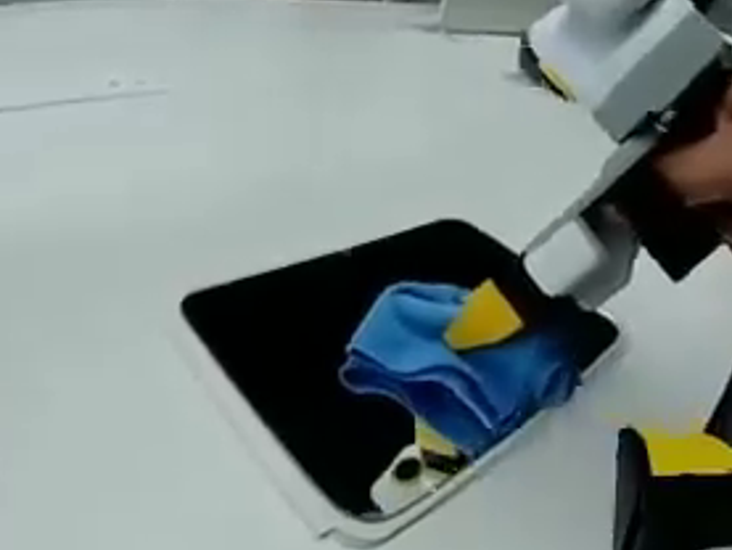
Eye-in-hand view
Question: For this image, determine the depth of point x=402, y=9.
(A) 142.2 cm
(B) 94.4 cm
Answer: (A) 142.2 cm

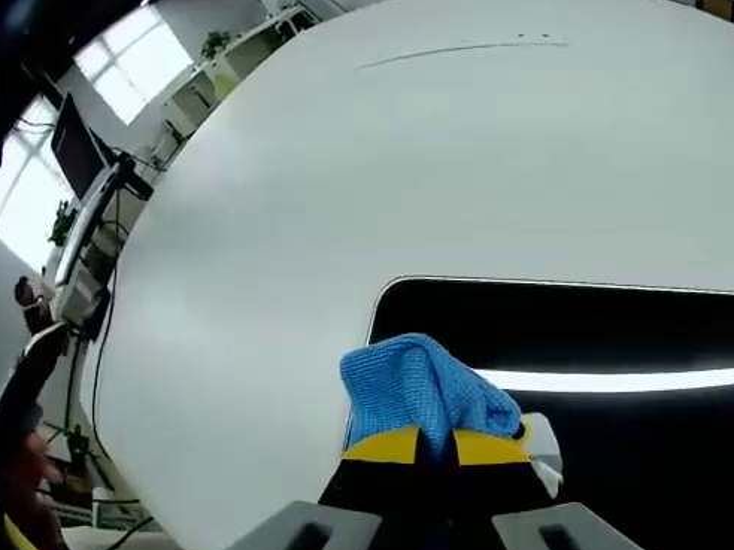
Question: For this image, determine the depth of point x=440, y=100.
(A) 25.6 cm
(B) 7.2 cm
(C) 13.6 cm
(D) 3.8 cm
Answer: (A) 25.6 cm

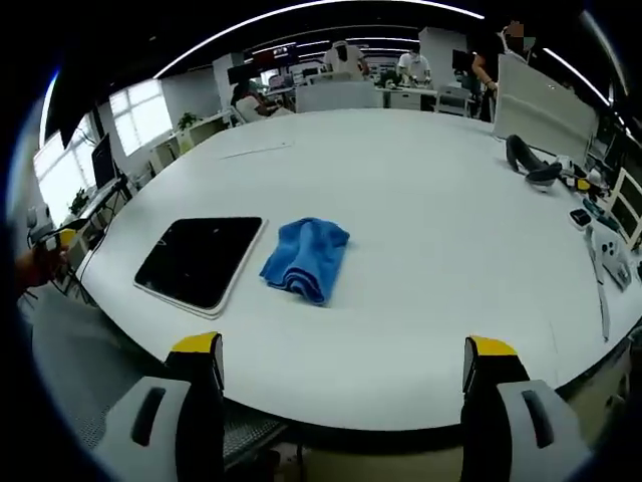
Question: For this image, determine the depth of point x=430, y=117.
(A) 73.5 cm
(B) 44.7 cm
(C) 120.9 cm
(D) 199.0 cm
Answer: (A) 73.5 cm

